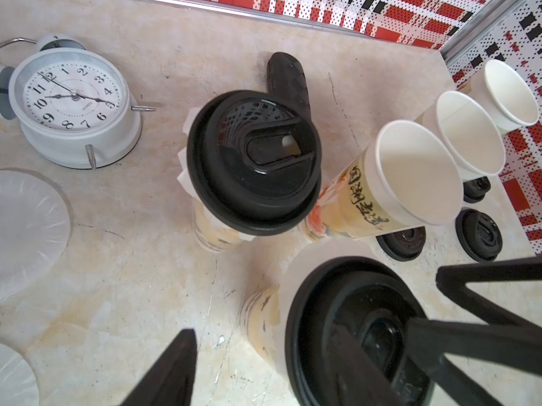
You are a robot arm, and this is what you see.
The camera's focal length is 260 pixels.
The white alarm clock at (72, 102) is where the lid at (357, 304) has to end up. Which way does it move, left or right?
Left
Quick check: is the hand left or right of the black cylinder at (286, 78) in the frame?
Left
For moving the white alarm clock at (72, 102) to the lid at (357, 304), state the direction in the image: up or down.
Down
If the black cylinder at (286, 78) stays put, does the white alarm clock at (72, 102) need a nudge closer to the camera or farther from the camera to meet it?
Farther
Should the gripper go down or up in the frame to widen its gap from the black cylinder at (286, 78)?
Down
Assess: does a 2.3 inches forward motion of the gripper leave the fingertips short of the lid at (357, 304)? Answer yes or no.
No
